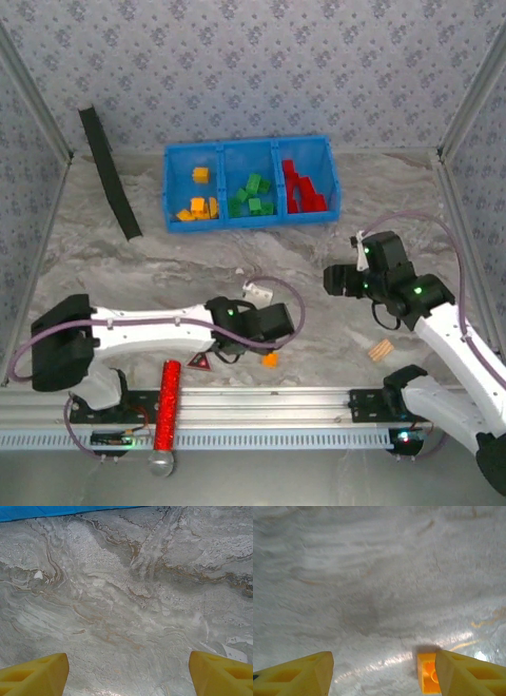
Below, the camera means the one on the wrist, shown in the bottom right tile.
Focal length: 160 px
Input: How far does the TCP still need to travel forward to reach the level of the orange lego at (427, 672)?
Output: Still 0.034 m.
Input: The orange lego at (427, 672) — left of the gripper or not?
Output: Nope
